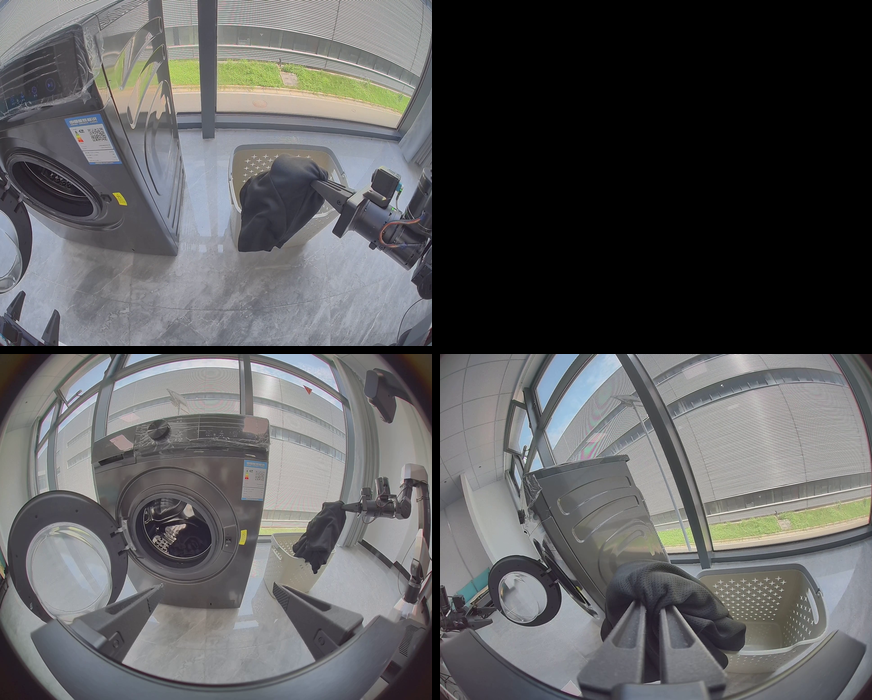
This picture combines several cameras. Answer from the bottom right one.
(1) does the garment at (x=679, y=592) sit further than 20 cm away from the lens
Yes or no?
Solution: no
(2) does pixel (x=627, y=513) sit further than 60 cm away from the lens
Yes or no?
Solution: no
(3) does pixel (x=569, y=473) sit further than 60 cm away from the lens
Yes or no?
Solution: no
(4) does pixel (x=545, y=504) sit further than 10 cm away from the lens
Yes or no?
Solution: yes
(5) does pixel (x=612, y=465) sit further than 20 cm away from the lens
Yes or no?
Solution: yes
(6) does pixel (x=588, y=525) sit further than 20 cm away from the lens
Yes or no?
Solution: yes
